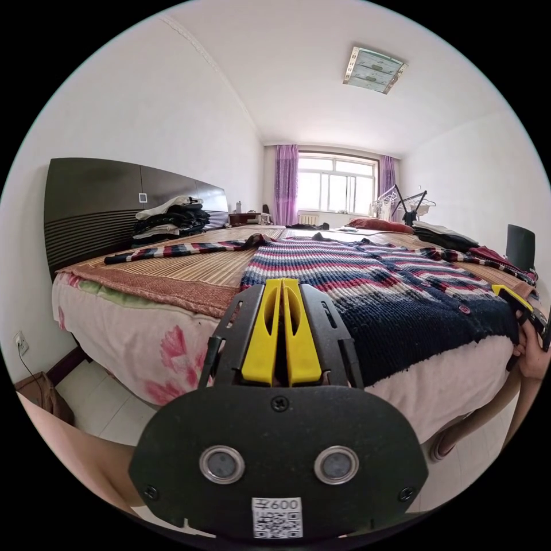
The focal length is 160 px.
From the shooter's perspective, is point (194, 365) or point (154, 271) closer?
point (194, 365)

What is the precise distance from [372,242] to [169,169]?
193.8 centimetres

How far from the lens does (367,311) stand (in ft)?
0.524

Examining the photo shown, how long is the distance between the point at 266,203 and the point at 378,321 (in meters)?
5.007

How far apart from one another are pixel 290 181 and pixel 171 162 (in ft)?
12.007

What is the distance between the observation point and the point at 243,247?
1.694 feet

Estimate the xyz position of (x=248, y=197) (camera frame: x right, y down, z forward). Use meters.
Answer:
(-0.664, -1.903, 3.435)

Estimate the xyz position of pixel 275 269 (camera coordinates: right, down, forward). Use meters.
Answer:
(-0.004, -0.021, 0.319)

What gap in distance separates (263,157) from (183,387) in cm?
543.0

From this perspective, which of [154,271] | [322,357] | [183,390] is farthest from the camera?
[154,271]

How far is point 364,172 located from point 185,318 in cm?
563.4

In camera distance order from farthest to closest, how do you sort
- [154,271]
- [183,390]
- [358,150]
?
[358,150], [154,271], [183,390]

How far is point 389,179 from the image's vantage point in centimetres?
352.3

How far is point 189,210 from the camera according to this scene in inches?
34.54

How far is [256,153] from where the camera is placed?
3.485 m

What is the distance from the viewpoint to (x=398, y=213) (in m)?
3.400

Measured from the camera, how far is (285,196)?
4.323 metres

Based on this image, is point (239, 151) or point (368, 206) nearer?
point (239, 151)

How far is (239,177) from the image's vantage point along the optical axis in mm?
2840

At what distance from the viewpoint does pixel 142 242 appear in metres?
0.814

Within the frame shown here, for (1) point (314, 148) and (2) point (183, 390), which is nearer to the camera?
(2) point (183, 390)

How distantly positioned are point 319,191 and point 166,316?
5.127 metres

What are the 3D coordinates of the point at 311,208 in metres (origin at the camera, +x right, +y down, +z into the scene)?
(1.020, -2.142, 4.527)
